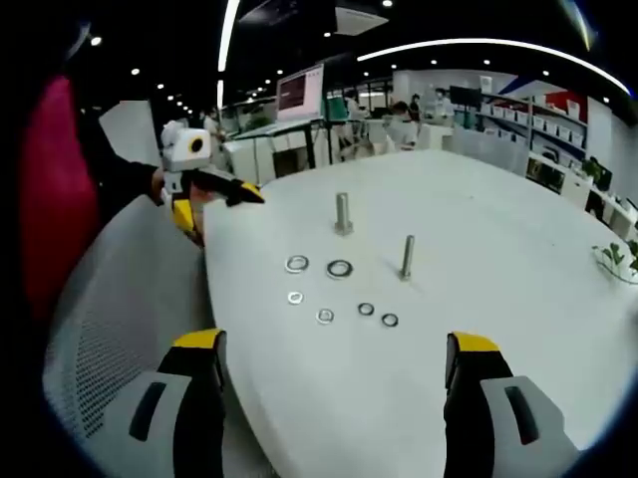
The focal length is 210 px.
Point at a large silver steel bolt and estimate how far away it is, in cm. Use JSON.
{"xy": [344, 226], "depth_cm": 34.6}
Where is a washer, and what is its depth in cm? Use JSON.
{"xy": [340, 263], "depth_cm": 29.2}
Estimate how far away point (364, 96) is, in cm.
353.2
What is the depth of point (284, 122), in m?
0.86
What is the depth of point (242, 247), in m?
0.35
